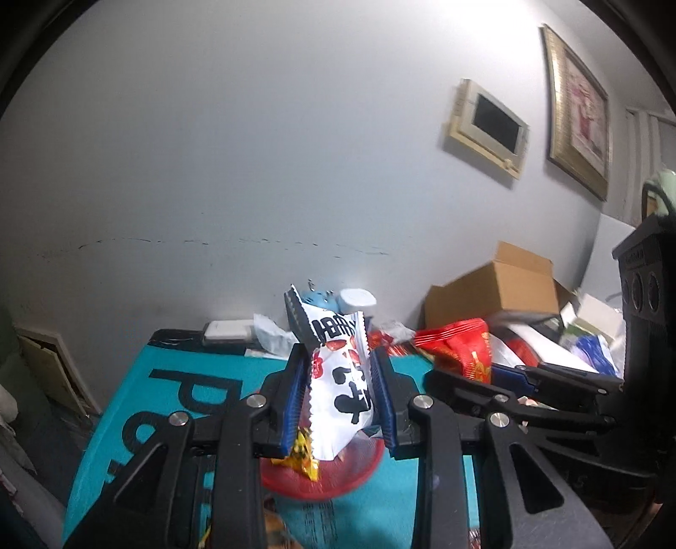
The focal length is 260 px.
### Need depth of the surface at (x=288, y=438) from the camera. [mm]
69

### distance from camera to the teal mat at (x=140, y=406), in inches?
11.1

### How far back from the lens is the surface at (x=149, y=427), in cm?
25.7

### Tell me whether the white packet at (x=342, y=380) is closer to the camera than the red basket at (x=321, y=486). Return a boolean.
True

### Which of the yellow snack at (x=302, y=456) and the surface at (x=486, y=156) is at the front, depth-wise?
yellow snack at (x=302, y=456)

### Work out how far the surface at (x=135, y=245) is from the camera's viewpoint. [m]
0.409

